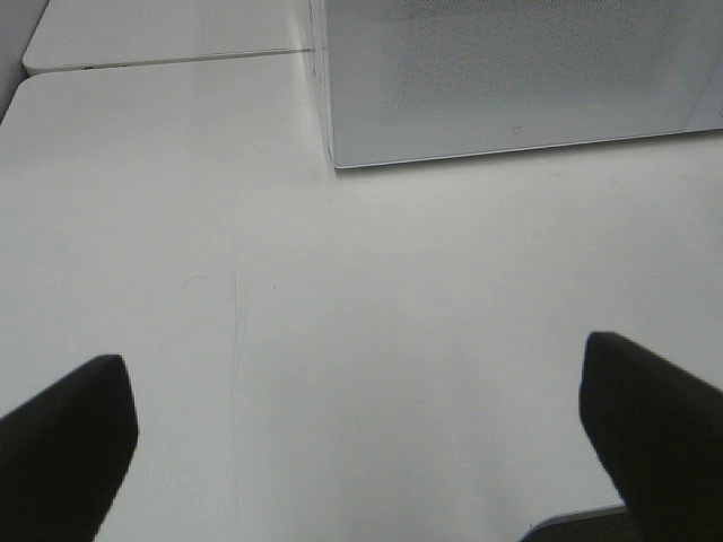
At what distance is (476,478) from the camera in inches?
13.77

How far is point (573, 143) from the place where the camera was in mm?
537

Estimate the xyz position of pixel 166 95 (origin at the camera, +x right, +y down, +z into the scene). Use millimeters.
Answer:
(-218, -171, 634)

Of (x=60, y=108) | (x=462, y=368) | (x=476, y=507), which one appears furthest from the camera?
(x=60, y=108)

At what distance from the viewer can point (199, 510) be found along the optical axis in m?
0.340

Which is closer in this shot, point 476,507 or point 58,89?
point 476,507

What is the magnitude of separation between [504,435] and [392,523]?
3.64 inches

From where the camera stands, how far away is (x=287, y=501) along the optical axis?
342 mm

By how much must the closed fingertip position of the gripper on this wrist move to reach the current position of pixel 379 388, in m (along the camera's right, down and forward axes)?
(0.014, 0.068, 0.270)

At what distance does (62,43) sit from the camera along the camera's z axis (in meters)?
0.712

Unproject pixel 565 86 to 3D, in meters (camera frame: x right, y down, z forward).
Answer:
(0.177, -0.137, 0.482)

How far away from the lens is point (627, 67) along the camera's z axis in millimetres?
474

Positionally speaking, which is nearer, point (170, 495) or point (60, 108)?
point (170, 495)

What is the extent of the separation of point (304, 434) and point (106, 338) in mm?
171

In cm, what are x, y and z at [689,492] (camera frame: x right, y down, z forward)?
(5.2, 3.9, 8.8)

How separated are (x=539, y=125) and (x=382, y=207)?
16.1 cm

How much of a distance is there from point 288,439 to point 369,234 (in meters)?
0.192

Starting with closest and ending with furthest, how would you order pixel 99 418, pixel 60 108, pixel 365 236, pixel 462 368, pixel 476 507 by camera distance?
pixel 99 418, pixel 476 507, pixel 462 368, pixel 365 236, pixel 60 108

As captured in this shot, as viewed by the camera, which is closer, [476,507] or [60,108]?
[476,507]

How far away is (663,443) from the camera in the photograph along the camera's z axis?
0.094m

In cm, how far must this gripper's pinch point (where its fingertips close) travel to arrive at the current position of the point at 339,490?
25.5

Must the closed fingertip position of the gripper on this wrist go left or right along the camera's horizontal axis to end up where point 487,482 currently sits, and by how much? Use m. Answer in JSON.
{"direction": "right", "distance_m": 0.079}

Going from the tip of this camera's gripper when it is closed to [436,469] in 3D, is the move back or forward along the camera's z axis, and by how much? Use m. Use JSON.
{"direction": "forward", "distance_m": 0.233}

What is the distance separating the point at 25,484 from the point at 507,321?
0.380 metres

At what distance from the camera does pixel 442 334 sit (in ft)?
1.378

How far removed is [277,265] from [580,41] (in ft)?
0.998

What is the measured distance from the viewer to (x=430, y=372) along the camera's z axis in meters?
0.399
